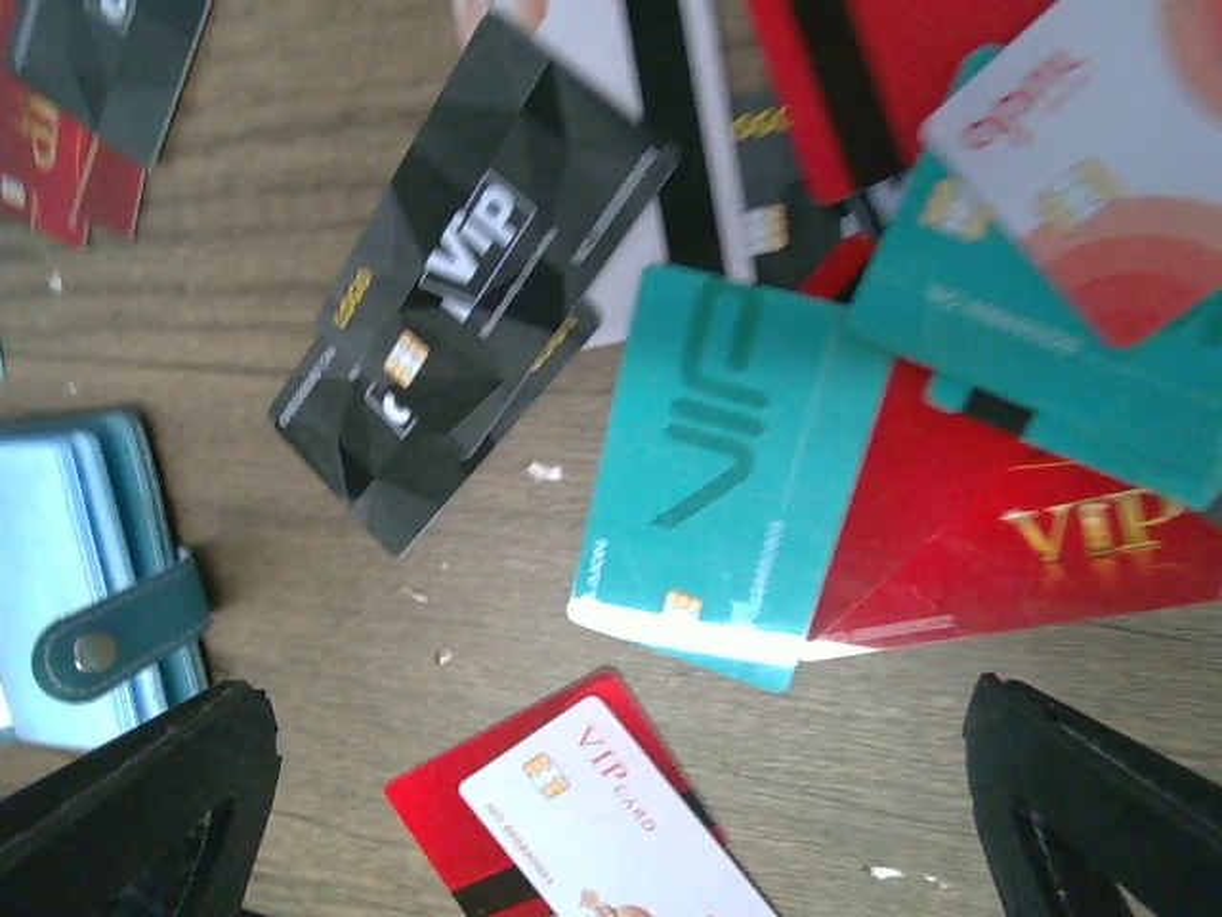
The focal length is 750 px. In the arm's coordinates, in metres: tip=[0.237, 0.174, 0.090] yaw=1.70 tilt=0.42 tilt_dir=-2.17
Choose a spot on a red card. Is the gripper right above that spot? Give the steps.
Red card: at (482, 877)
Going straight down, the gripper lands at: (724, 560)
Error right in the image ≈ -0.066 m
Error up in the image ≈ -0.101 m
Image right, in the arm's axes = (cos(yaw), sin(yaw)) = (cos(1.70), sin(1.70)) = (-0.129, 0.992)
Image up, in the arm's axes = (-sin(yaw), cos(yaw)) = (-0.992, -0.129)
Move = error right × image right + error up × image up = -0.066 × (-0.129, 0.992) + (-0.101) × (-0.992, -0.129) = (0.109, -0.052) m
New position = tip + move = (0.237, 0.174) + (0.109, -0.052) = (0.346, 0.122) m
Length of the move = √(0.109² + (-0.052)²) = 0.121 m
Lined up (within 0.02 m)? 0.121 ≥ 0.02, so no
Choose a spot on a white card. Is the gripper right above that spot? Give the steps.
White card: at (579, 807)
Going straight down, the gripper lands at: (724, 560)
Error right in the image ≈ -0.036 m
Error up in the image ≈ -0.071 m
Image right, in the arm's axes = (cos(yaw), sin(yaw)) = (cos(1.70), sin(1.70)) = (-0.129, 0.992)
Image up, in the arm's axes = (-sin(yaw), cos(yaw)) = (-0.992, -0.129)
Move = error right × image right + error up × image up = -0.036 × (-0.129, 0.992) + (-0.071) × (-0.992, -0.129) = (0.075, -0.027) m
New position = tip + move = (0.237, 0.174) + (0.075, -0.027) = (0.312, 0.147) m
Length of the move = √(0.075² + (-0.027)²) = 0.080 m
Lined up (within 0.02 m)? 0.080 ≥ 0.02, so no
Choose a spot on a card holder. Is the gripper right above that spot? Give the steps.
Card holder: at (104, 602)
Going straight down, the gripper lands at: (724, 560)
Error right in the image ≈ -0.147 m
Error up in the image ≈ -0.016 m
Image right, in the arm's axes = (cos(yaw), sin(yaw)) = (cos(1.70), sin(1.70)) = (-0.129, 0.992)
Image up, in the arm's axes = (-sin(yaw), cos(yaw)) = (-0.992, -0.129)
Move = error right × image right + error up × image up = -0.147 × (-0.129, 0.992) + (-0.016) × (-0.992, -0.129) = (0.035, -0.144) m
New position = tip + move = (0.237, 0.174) + (0.035, -0.144) = (0.272, 0.030) m
Length of the move = √(0.035² + (-0.144)²) = 0.148 m
Lined up (within 0.02 m)? 0.148 ≥ 0.02, so no
